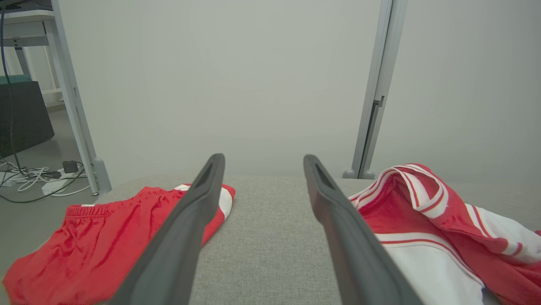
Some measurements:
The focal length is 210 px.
distance camera to the white frame leg seen at (72, 106) = 77.8 cm
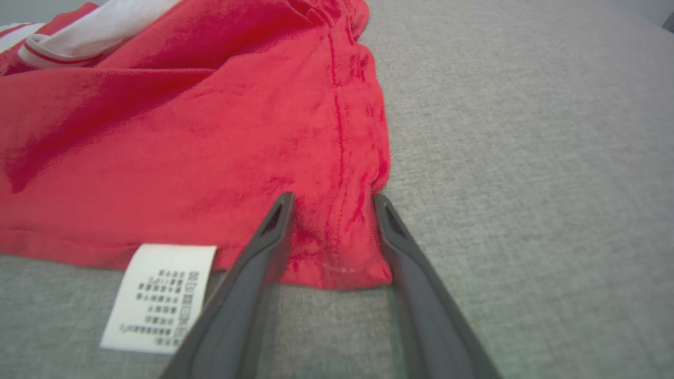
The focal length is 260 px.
distance camera to the papery printed label seen at (158, 295) = 7.7 cm
